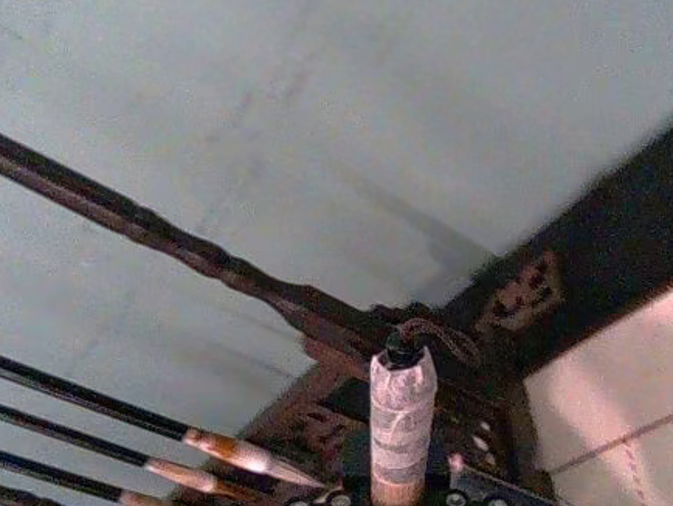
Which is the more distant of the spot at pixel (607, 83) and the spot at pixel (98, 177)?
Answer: The spot at pixel (98, 177).
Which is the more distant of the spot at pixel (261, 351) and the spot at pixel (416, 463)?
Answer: The spot at pixel (261, 351).
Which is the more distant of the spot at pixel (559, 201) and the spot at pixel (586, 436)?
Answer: The spot at pixel (559, 201).
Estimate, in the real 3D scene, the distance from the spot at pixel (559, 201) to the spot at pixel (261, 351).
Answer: Roughly 250 millimeters.
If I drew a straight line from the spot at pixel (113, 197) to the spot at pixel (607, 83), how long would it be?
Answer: Roughly 237 millimeters.
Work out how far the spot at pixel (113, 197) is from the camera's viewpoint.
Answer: Roughly 222 millimeters.
